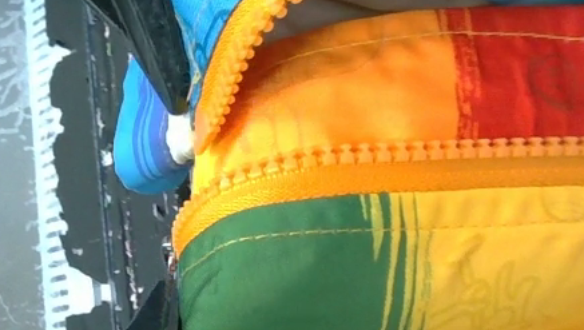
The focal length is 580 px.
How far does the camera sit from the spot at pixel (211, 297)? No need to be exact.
approximately 10 cm
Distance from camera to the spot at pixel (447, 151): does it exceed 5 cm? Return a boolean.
true
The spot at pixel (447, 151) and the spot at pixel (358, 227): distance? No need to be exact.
approximately 2 cm
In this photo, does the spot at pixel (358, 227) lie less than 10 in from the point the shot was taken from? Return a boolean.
true
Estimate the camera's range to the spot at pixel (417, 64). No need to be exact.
approximately 12 cm
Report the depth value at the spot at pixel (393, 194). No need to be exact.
approximately 11 cm
